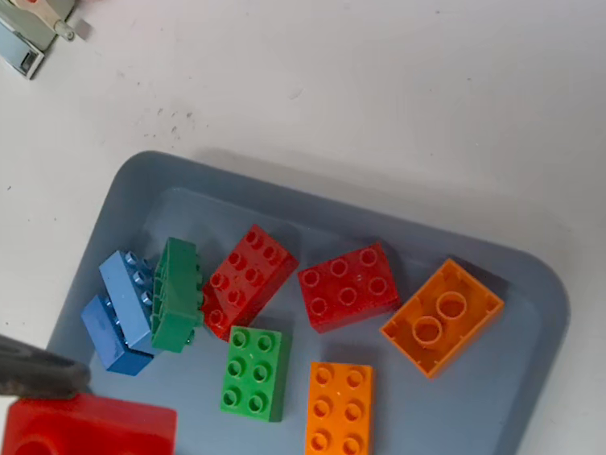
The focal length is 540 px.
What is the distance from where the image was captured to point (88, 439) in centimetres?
9.7

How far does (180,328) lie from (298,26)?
0.21m

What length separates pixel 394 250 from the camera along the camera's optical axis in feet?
1.09

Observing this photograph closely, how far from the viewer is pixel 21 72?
1.534ft

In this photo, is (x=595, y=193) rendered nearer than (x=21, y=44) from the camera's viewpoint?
Yes

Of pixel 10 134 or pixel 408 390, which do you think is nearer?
pixel 408 390

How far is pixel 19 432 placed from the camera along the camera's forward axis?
9.5 cm

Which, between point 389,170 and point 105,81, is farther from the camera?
point 105,81

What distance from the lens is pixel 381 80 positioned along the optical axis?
36.6cm

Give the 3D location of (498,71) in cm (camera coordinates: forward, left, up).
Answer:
(34.8, -10.0, 7.7)

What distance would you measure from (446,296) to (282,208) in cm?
11.1

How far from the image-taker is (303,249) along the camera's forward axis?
1.133 ft

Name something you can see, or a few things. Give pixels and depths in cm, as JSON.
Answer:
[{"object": "flat green brick", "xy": [254, 372], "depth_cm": 31.2}]

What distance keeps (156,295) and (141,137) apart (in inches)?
5.41

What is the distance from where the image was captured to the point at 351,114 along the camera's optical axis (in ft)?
1.20

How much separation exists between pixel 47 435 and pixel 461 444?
0.24 meters

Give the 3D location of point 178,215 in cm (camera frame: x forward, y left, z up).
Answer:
(37.9, 9.0, 0.8)

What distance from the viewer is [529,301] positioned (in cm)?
30.5
